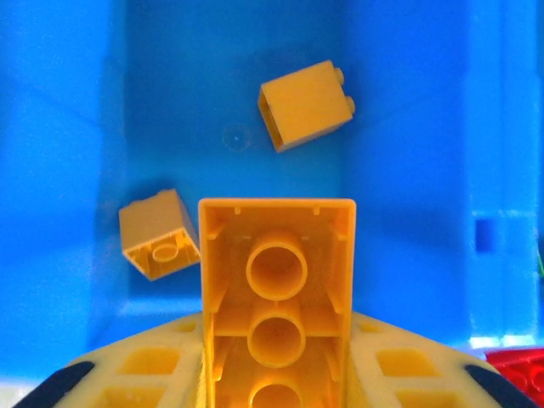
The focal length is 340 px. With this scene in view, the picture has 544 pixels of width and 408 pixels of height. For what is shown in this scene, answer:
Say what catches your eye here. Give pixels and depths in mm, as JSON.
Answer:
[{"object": "held brick", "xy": [276, 290], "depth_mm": 75}]

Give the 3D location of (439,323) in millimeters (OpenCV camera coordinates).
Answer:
(55, 40, 110)

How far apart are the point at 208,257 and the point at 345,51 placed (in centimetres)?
17.2

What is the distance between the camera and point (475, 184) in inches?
3.75

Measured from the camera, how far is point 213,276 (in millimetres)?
74

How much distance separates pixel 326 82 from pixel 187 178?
9.3 cm

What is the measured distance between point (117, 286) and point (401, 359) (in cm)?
15.0

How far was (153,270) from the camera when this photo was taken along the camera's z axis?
177mm

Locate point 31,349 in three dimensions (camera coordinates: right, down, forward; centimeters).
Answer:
(-7.6, 4.6, 10.5)

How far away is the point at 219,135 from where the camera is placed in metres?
0.194

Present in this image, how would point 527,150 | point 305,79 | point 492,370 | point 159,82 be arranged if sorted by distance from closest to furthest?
point 492,370 < point 527,150 < point 305,79 < point 159,82

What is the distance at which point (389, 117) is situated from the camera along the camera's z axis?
14.4 centimetres

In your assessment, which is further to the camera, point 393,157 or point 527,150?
point 393,157

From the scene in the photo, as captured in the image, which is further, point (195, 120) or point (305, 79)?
point (195, 120)

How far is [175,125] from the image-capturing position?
192 mm

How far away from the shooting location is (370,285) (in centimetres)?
16.6

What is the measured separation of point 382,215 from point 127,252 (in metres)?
0.122

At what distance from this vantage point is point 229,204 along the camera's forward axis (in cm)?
7.1
